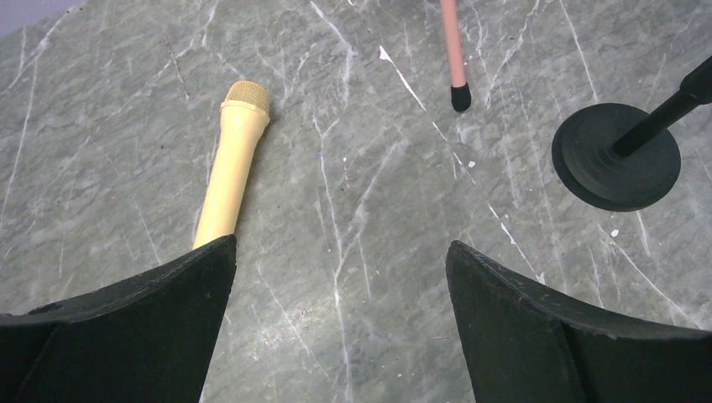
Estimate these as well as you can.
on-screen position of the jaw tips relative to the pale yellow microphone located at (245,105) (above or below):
below
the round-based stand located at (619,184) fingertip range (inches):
12.1
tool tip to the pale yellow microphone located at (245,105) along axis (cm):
21.4
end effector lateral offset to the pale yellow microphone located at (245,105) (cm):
left: 10.2
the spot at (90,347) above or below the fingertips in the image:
below
